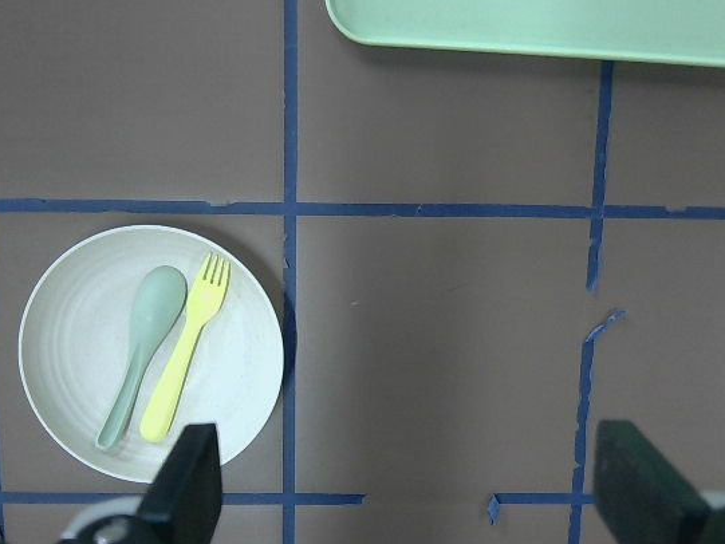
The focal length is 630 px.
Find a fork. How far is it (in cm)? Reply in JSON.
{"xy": [185, 349], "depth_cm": 48.4}
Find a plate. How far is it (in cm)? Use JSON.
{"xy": [70, 358], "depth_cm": 49.2}
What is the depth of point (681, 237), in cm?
48.8
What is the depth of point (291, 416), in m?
0.504
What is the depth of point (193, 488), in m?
0.123
